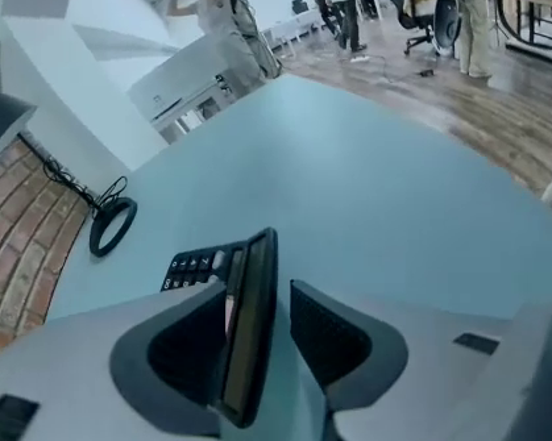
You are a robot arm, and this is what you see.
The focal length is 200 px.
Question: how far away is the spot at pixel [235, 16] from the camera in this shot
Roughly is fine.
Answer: about 906 mm

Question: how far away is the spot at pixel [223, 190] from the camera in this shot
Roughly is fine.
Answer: about 264 mm

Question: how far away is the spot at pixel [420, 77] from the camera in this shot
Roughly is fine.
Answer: about 1407 mm

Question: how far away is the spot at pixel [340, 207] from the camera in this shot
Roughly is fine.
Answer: about 178 mm

